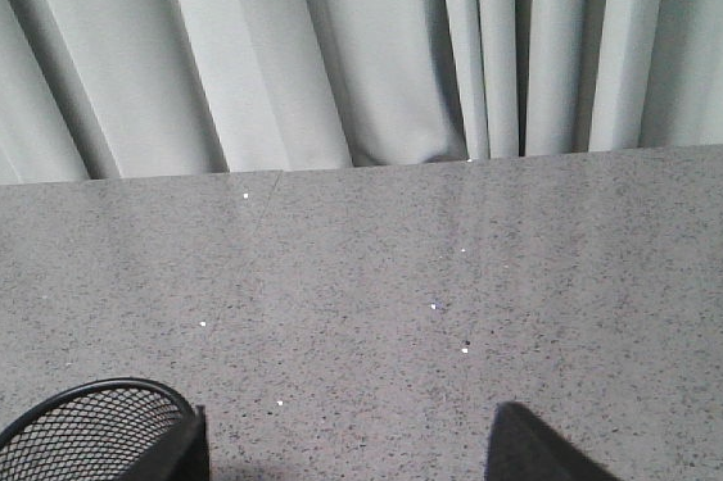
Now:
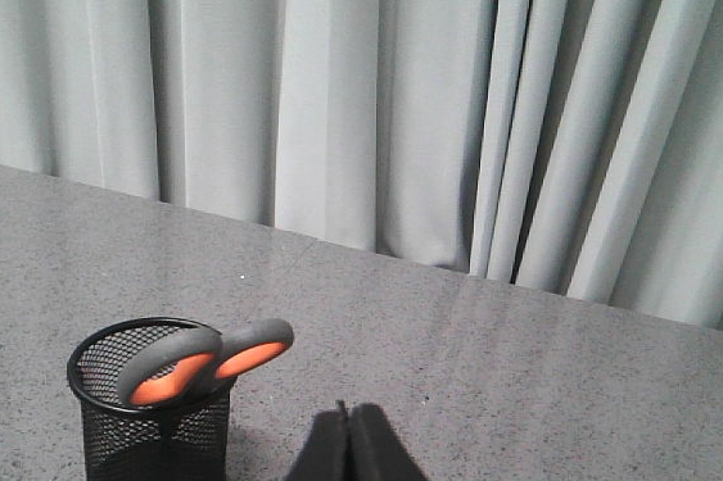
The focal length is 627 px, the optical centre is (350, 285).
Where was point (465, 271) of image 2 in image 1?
[464, 156]
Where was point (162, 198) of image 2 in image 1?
[91, 175]
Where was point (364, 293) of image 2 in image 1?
[354, 224]
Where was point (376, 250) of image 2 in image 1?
[354, 163]
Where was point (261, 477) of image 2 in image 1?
out of view
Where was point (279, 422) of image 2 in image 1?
[298, 435]
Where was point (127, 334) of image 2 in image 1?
[54, 419]
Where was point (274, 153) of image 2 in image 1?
[198, 82]
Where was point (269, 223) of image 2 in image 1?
[221, 169]
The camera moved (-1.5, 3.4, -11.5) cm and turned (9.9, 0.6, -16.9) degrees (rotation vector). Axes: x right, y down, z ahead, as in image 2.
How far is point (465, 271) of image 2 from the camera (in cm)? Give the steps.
In image 1: (464, 156)
Lens distortion: small
With the camera's turn undone = (464, 156) rotated by (-9.9, -0.6, 16.9) degrees = (472, 302)
Parallax in y = 302 - 271 = 31 px
Pixels from centre = 302 - 285 = 17 px
Depth = (focal length · move down - pixels from centre · move ahead) / parallax = (627 · 3.4 - 17 · (-11.5)) / 31 = (2131.8 - (-195.5)) / 31 = 2327.3 / 31 = 75.1 cm
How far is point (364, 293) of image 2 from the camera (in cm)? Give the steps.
In image 1: (354, 224)
Lens distortion: small
With the camera's turn undone = (354, 224) rotated by (-9.9, -0.6, 16.9) degrees = (349, 334)
Parallax in y = 334 - 293 = 41 px
Pixels from centre = 334 - 285 = 49 px
Depth = (focal length · move down - pixels from centre · move ahead) / parallax = (627 · 3.4 - 49 · (-11.5)) / 41 = (2131.8 - (-563.5)) / 41 = 2695.3 / 41 = 65.7 cm
